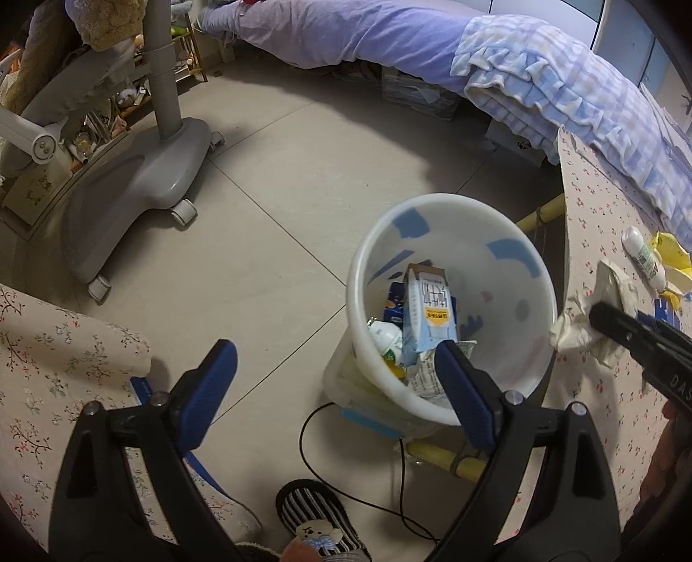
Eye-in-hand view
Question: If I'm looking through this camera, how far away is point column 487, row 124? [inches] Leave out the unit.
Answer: 30.2

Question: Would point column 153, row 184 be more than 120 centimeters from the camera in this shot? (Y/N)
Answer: N

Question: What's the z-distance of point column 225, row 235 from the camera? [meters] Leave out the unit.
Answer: 0.565

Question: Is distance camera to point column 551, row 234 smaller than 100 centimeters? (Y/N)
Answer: Y

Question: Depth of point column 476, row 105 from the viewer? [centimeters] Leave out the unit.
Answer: 43.1

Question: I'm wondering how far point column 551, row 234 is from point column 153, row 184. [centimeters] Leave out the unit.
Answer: 105.8

